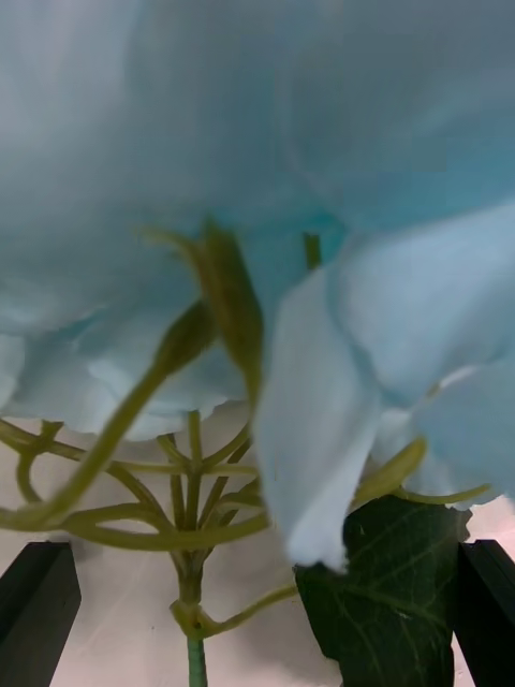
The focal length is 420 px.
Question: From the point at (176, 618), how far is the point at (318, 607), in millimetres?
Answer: As the crow flies, the point at (176, 618) to the point at (318, 607) is 55 millimetres.

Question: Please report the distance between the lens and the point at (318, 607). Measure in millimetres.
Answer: Measured from the camera, the point at (318, 607) is 79 millimetres away.

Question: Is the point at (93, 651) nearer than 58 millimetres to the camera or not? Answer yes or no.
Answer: no

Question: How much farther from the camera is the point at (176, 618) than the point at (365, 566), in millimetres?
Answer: The extra depth of the point at (176, 618) over the point at (365, 566) is 36 millimetres.

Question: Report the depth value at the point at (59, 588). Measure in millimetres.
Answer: The image puts the point at (59, 588) at a depth of 93 millimetres.

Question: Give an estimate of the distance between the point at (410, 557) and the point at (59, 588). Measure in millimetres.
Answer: In the real scene, the point at (410, 557) and the point at (59, 588) are separated by 75 millimetres, point to point.

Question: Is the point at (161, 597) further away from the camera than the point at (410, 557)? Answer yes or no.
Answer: yes

